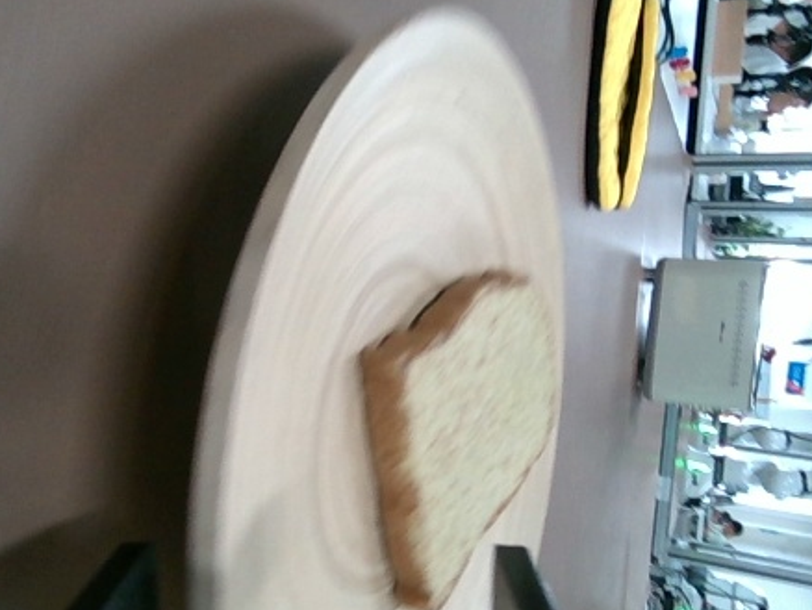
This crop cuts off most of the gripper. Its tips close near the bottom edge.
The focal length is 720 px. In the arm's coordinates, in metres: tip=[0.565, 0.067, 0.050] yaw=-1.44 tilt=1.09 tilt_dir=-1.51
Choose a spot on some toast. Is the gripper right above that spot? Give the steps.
Toast: pixel (466, 414)
Going straight down, the gripper lands at: (245, 579)
Gap right in the image ≈ 0.152 m
Gap up in the image ≈ 0.003 m
Image right, in the arm's axes = (cos(yaw), sin(yaw)) = (cos(-1.44), sin(-1.44)) = (0.130, -0.991)
Image up, in the arm's axes = (-sin(yaw), cos(yaw)) = (0.991, 0.130)
Move = gap right × image right + gap up × image up = 0.152 × (0.130, -0.991) + 0.003 × (0.991, 0.130) = (0.023, -0.150) m
Goal = tip + move = (0.565, 0.067) + (0.023, -0.150) = (0.588, -0.083) m
Distance to move = √(0.023² + (-0.150)²) = 0.152 m
Lined up (within 0.02 m)? 0.152 ≥ 0.02, so no
